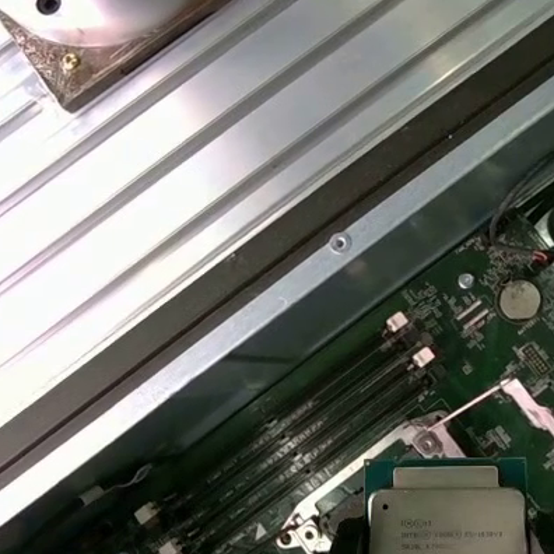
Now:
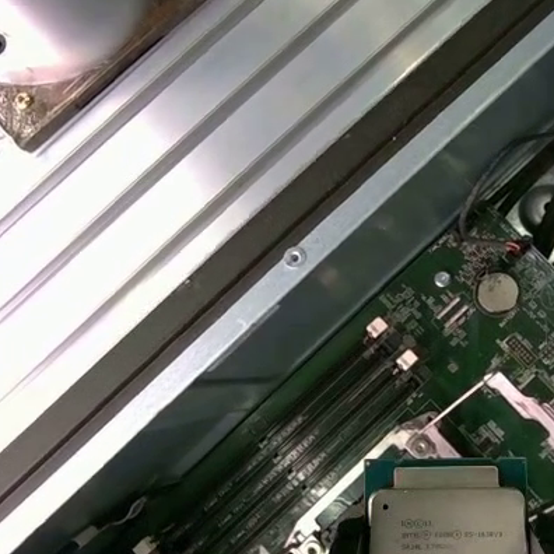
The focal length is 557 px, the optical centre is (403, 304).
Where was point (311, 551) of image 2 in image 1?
[308, 535]
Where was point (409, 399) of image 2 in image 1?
[420, 396]
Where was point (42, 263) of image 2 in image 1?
[72, 223]
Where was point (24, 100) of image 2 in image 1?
[71, 60]
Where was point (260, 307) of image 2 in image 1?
[303, 287]
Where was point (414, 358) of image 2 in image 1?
[431, 356]
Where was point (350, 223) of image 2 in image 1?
[398, 214]
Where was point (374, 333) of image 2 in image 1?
[393, 327]
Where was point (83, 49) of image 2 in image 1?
[134, 16]
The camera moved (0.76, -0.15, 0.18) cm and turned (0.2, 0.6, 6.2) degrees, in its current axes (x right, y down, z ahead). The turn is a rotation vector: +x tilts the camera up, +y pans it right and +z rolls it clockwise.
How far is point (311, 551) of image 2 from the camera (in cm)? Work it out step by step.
Match in image 1: (308, 535)
Lens distortion: small
With the camera's turn undone = (308, 535) rotated by (-0.2, -0.6, -6.2) degrees = (328, 547)
Shift in x = 328 - 311 = 17 px
Pixels from centre = 328 - 403 = -75 px
Depth = (focal length * move right - pixels from centre * move ahead) / shift = (557 * 0.76 - (-75) * 0.18) / 17 = (423.32 - (-13.5)) / 17 = 436.82 / 17 = 25.7 cm
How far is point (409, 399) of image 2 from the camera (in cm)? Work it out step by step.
Match in image 1: (420, 396)
Lens distortion: small
With the camera's turn undone = (420, 396) rotated by (-0.2, -0.6, -6.2) degrees = (424, 396)
Shift in x = 424 - 409 = 15 px
Pixels from centre = 424 - 403 = 21 px
Depth = (focal length * move right - pixels from centre * move ahead) / shift = (557 * 0.76 - 21 * 0.18) / 15 = (423.32 - 3.78) / 15 = 419.54 / 15 = 28.0 cm
